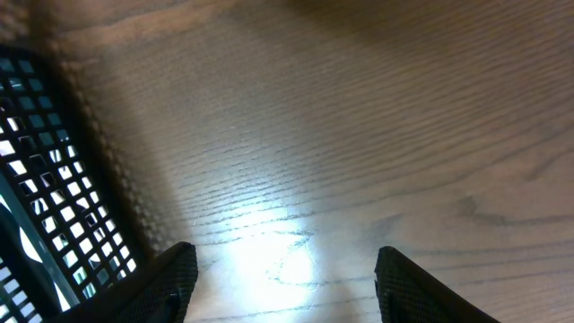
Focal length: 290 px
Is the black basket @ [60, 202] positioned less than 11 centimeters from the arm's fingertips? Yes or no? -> no
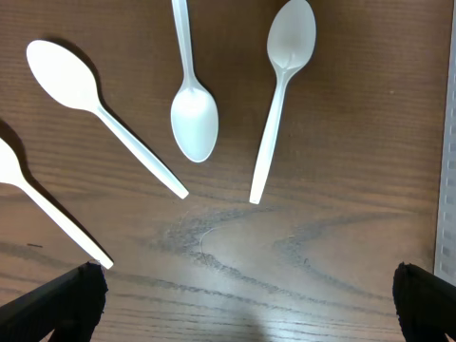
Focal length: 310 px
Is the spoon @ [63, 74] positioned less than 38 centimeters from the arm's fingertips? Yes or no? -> yes
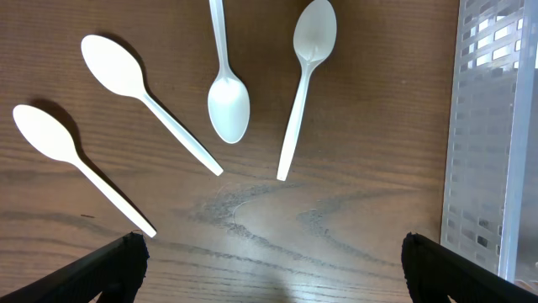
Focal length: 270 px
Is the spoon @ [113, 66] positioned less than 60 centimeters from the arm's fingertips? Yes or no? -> yes
